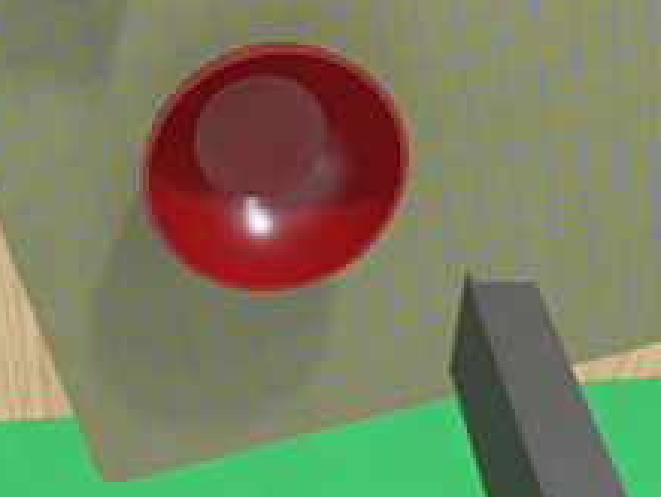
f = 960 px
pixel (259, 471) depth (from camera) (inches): 60.6
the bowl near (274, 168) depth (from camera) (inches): 17.4
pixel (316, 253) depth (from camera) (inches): 17.2
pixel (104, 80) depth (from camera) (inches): 16.0
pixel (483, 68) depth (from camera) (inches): 17.5
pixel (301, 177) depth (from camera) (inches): 17.6
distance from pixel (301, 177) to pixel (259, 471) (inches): 45.7
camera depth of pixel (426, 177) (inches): 18.4
